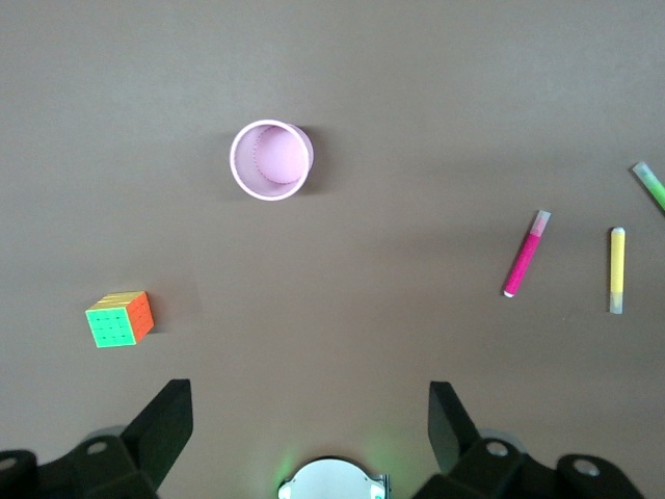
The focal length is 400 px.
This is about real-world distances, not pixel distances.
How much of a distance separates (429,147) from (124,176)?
422 millimetres

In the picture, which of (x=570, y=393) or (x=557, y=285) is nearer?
(x=557, y=285)

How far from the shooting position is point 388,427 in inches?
26.56

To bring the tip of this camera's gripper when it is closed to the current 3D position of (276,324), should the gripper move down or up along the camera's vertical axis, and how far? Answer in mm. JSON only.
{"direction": "down", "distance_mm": 47}

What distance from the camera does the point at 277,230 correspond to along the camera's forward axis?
57.6 cm

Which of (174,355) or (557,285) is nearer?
(557,285)

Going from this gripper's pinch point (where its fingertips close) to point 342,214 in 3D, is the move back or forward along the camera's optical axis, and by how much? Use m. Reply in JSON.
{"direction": "forward", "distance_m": 0.402}

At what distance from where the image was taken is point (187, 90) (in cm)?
52.2

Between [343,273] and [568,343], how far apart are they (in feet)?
1.203

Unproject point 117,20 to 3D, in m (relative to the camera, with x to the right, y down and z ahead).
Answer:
(-0.272, -0.292, 0.498)

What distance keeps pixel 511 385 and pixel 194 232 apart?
0.547 m

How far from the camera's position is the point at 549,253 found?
22.65 inches

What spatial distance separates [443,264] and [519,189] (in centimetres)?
14.5

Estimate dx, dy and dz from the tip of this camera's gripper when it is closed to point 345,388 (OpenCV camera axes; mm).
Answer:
(27, 156, 489)

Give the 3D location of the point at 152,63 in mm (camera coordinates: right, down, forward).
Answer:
(-235, -244, 513)

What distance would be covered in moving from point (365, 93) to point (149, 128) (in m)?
0.292

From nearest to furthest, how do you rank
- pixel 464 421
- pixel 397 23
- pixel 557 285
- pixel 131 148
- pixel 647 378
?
pixel 464 421 < pixel 397 23 < pixel 131 148 < pixel 557 285 < pixel 647 378

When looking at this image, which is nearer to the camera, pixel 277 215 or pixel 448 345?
pixel 277 215

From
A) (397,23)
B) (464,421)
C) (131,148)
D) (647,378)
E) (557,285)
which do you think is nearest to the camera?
(464,421)

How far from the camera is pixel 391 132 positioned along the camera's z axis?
531mm

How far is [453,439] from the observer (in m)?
0.117

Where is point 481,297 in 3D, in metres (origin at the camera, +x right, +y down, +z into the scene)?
(0.218, 0.065, 0.599)

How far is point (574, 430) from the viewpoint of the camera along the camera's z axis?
0.666m

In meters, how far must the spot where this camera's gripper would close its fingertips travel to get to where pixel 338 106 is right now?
0.439

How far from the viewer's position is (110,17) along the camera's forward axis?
0.498 m

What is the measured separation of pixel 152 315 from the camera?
0.623 meters

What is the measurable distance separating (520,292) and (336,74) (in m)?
0.404
